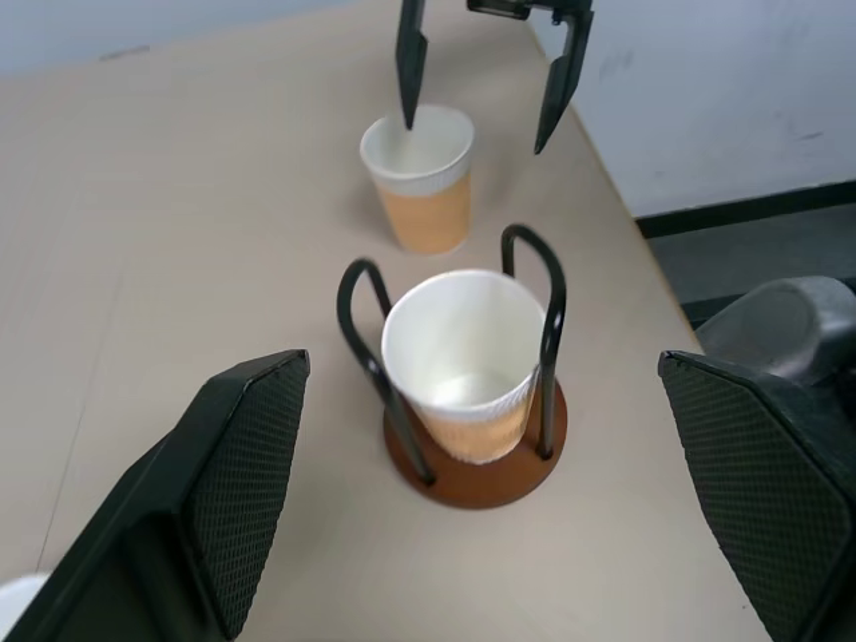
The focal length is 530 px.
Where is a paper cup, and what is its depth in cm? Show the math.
Position in the image: (423, 213)
Opposite edges: (372, 176), (468, 181)
Span in pixels = √((468 − 372)² + (181 − 176)²) = 96 px
Physical span ≈ 6.0 cm
Depth = focal length × physical span / span in pixels = 530 × 6.0 / 96 = 33.1 cm
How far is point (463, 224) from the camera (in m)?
0.37
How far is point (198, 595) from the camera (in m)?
0.06
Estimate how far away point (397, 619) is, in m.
0.26
